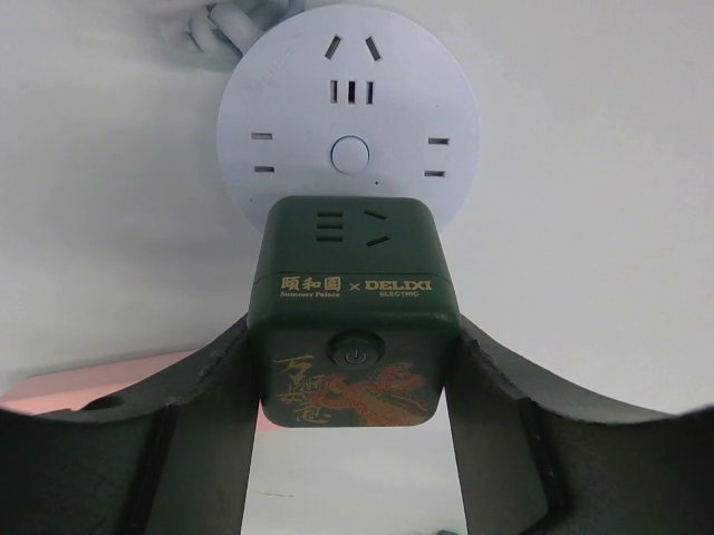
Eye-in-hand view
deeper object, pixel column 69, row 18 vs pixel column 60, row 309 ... pixel column 60, row 309
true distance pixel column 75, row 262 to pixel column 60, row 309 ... 3.2cm
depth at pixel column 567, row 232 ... 20.8cm
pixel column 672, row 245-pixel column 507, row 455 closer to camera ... pixel column 507, row 455
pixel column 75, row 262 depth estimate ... 21.8cm
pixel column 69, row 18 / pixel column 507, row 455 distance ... 21.6cm
